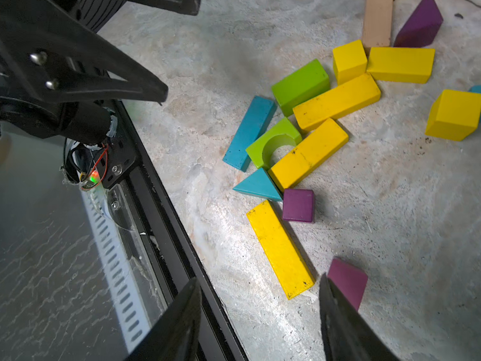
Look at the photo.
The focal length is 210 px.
Q1. need to line the fingers up with the purple cube at [298, 199], which way, left or right? Return JSON.
A1. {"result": "right"}

Q2. do i go right to grab the yellow bar at [292, 273]? Return JSON.
A2. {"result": true}

Q3. Give me the in-plane correction for aiming the gripper at the yellow cube at [452, 121]. Give it in cm. Return JSON. Positive means right and up.
A3. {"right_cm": 17.8, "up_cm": 3.7}

Q4. How much more must the gripper move forward for its fingers to be level with the yellow cube at [452, 121] (cm)? Return JSON.
A4. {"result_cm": 13.0}

Q5. Tell me whether the jaws would still fall short of the yellow bar at [292, 273] once pushed 20 centimeters along their axis. Return JSON.
A5. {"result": false}

Q6. The purple cube at [298, 199] — how far ahead of the fingertips along the approach axis (cm)? Return JSON.
A6. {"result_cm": 11.8}

